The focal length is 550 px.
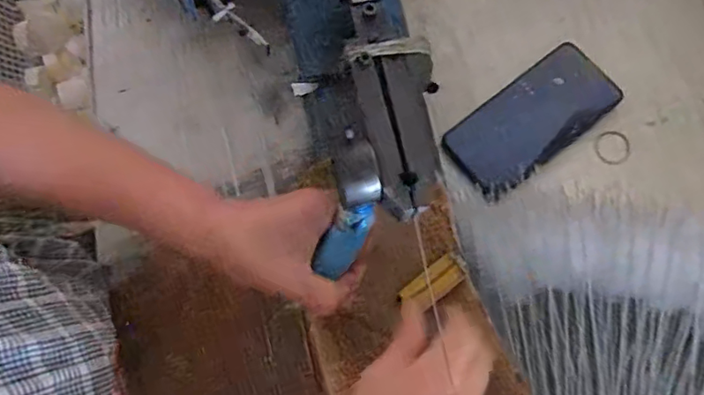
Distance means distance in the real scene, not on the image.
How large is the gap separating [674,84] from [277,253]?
1.341 feet

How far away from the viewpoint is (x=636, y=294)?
1.248ft

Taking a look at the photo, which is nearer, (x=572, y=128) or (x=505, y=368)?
(x=505, y=368)

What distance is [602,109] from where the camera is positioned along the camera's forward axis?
1.649 ft

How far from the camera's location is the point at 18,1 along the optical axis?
0.789m

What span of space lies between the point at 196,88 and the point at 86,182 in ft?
0.668

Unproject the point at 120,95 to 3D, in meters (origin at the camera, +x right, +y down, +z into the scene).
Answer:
(-0.218, -0.096, 0.514)

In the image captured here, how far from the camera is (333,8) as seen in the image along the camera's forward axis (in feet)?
1.689

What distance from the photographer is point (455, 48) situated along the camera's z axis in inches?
20.01

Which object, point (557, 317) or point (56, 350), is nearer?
point (56, 350)

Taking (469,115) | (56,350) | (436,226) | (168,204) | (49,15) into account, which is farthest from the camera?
(49,15)

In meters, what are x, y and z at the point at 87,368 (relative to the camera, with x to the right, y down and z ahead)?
(-0.140, 0.091, 0.289)

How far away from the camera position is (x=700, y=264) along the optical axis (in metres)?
0.372

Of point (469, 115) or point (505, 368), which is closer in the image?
point (505, 368)

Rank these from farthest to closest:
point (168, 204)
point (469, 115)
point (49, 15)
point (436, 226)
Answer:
point (49, 15) → point (469, 115) → point (436, 226) → point (168, 204)

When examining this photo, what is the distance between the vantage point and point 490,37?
1.692 ft

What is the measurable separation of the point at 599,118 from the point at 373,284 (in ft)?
0.882

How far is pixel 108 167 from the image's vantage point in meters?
0.349

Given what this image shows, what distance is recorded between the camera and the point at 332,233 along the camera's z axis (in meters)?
0.351

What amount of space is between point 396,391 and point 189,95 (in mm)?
349

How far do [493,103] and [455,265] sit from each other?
0.172m

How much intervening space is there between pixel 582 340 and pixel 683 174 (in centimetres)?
20.3

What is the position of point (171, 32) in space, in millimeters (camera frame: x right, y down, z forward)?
(-176, -161, 532)
